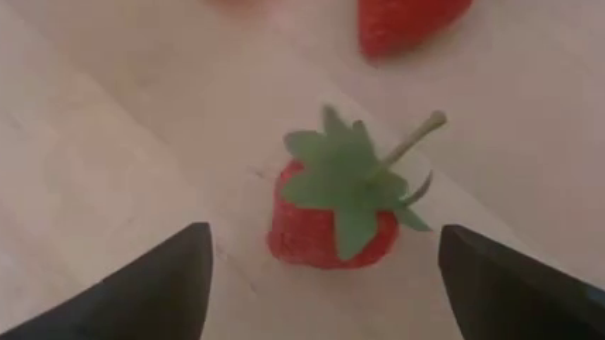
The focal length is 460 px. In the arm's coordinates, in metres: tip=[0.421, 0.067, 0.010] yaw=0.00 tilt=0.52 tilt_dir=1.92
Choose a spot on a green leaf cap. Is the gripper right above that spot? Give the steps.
Green leaf cap: pixel (346, 184)
Where the gripper would land: (337, 246)
Offset right in the picture ≈ 0.002 m
Offset up in the picture ≈ 0.015 m
Picture right, in the arm's axes = (cos(yaw), sin(yaw)) = (cos(0.00), sin(0.00)) = (1.000, 0.000)
Picture up, in the arm's axes = (-sin(yaw), cos(yaw)) = (0.000, 1.000)
Move = offset right × picture right + offset up × picture up = 0.002 × (1.000, 0.000) + 0.015 × (0.000, 1.000) = (0.002, 0.015) m
Goal = tip + move = (0.421, 0.067) + (0.002, 0.015) = (0.423, 0.082) m
Length of the move = √(0.002² + 0.015²) = 0.015 m
Lined up (within 0.02 m)? 0.015 < 0.02, so yes
